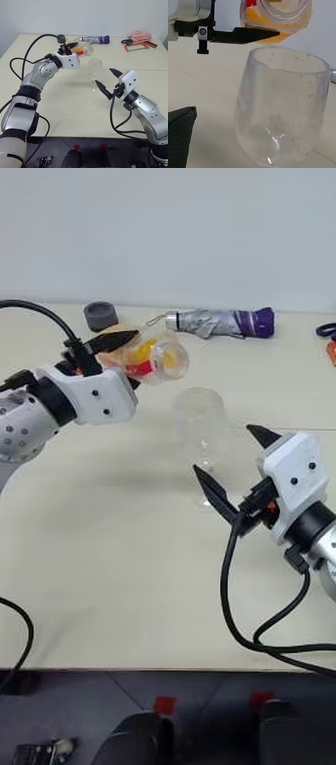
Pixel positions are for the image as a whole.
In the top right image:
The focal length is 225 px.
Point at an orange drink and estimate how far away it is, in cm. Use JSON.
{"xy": [265, 19], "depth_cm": 17.8}
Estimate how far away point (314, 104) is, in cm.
15.1
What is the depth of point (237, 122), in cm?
17.5
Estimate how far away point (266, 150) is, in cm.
16.5
